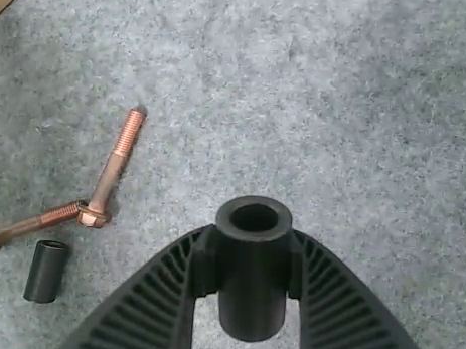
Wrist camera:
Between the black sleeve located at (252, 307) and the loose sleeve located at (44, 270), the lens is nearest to the black sleeve.
